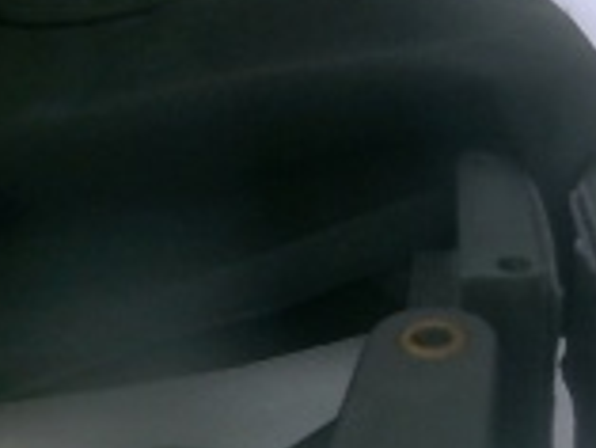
The 3D distance between the spot at (74, 123) and the spot at (590, 1) comes to 15 cm.
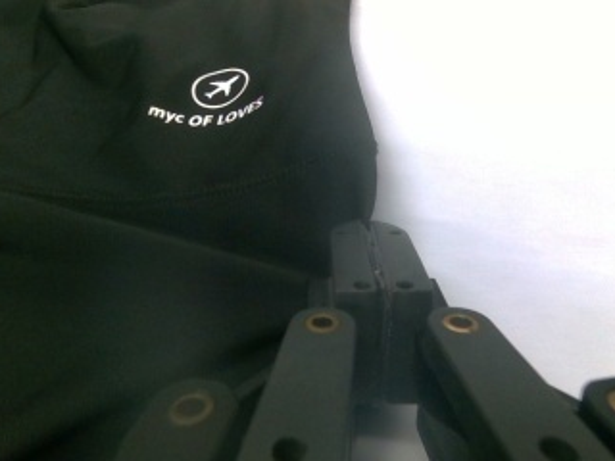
The 3D distance between the spot at (431, 291) and the spot at (164, 285) comes to 9 cm.
